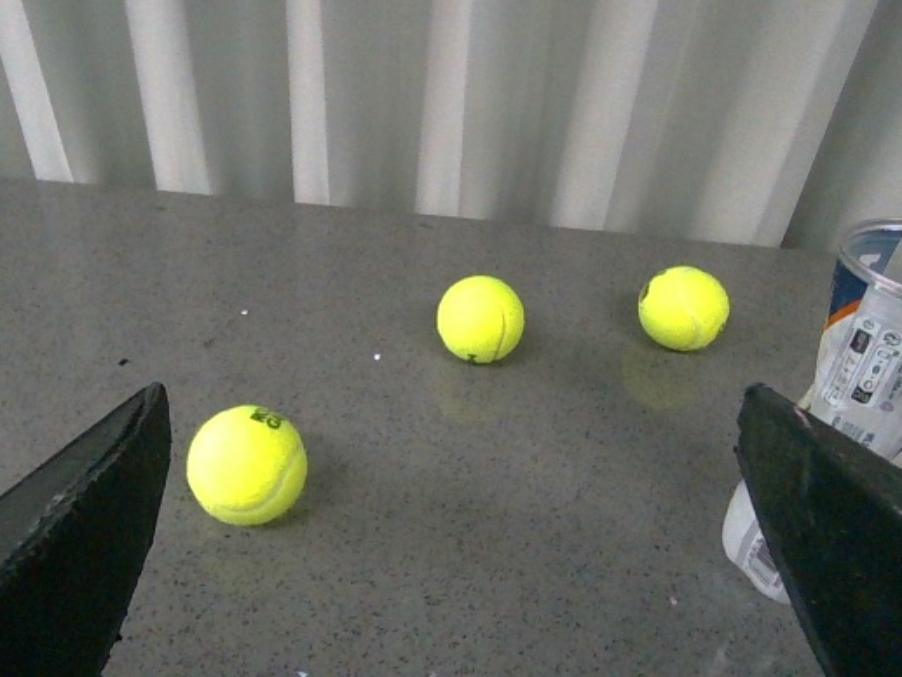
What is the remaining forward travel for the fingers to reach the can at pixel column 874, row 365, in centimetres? 15.5 centimetres.
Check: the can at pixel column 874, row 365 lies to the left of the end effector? No.
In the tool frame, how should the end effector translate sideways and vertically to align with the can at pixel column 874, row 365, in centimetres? 19.9 centimetres right and 11.2 centimetres down.
